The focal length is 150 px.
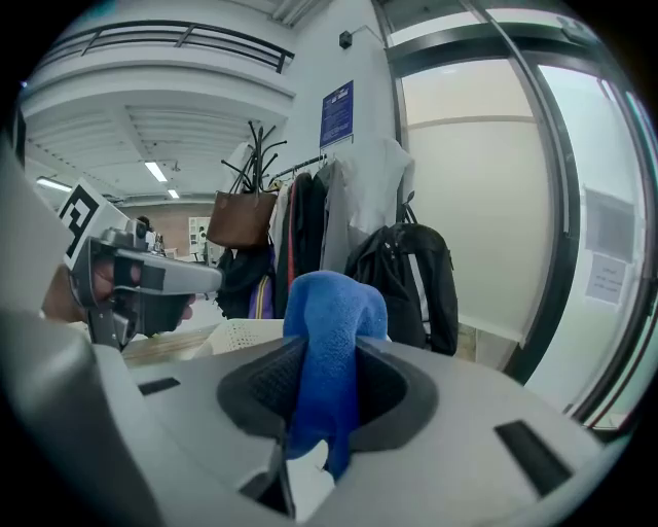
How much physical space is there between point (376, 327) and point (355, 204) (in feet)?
1.95

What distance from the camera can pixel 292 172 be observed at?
0.92 m

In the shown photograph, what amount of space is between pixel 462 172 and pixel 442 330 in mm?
859

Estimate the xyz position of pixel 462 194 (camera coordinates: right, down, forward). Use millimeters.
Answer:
(745, -371, 666)

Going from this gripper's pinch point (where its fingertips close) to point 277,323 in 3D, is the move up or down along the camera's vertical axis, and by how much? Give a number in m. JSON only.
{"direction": "down", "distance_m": 0.093}

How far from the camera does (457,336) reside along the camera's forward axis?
370mm

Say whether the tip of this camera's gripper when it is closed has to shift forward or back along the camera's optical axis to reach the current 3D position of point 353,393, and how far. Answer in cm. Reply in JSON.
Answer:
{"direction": "back", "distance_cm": 1.9}

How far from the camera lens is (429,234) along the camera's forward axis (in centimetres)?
47.2

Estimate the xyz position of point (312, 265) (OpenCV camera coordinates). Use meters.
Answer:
(-0.067, 0.018, 0.624)

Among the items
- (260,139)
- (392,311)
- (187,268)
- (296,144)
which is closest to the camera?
(187,268)

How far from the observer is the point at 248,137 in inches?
74.48

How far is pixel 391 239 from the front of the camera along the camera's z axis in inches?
16.96

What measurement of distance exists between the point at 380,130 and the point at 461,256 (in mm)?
831

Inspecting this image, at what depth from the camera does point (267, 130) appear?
1567mm

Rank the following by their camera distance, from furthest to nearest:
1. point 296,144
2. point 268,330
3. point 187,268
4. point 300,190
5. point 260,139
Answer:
1. point 296,144
2. point 260,139
3. point 300,190
4. point 268,330
5. point 187,268

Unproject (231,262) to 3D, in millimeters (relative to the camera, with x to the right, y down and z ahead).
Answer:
(-469, 12, 683)

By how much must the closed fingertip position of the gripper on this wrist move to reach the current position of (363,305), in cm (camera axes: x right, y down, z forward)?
(3.3, -2.0, 0.4)

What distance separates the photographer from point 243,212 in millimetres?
667

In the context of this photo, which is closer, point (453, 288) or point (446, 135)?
point (453, 288)

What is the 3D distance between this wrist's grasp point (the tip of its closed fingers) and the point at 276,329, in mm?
279

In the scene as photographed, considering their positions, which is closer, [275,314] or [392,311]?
[392,311]

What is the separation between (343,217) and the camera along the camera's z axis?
525 mm

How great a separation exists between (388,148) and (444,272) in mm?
498

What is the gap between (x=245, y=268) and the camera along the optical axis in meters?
0.70

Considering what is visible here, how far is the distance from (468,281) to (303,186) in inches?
39.22

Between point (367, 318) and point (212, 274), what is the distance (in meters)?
0.15

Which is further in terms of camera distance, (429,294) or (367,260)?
(367,260)
